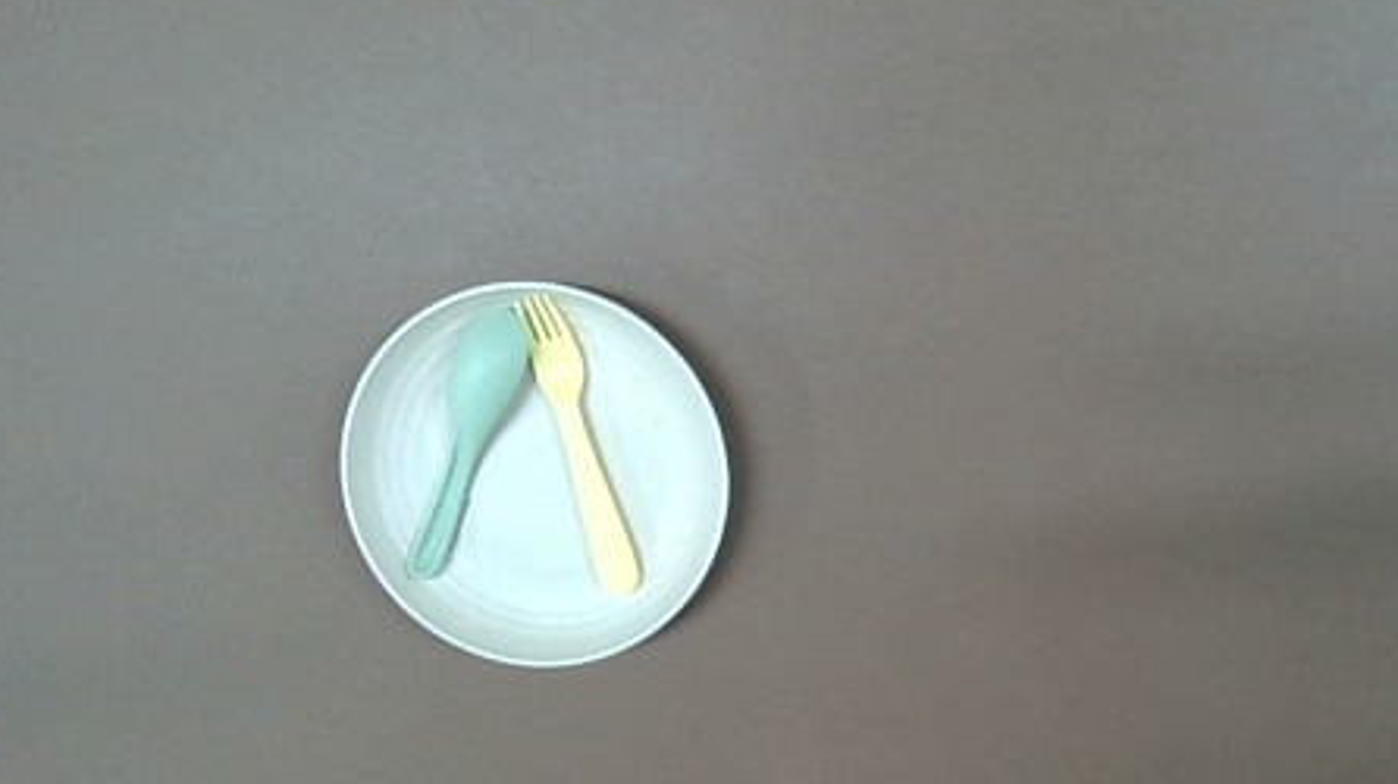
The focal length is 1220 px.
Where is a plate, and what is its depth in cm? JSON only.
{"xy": [521, 600], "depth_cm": 65.2}
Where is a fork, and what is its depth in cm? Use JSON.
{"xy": [556, 349], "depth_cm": 61.8}
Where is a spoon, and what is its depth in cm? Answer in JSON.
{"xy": [493, 349], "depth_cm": 60.5}
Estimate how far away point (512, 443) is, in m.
0.636
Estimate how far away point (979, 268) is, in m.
0.613
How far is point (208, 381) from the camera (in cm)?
63.7
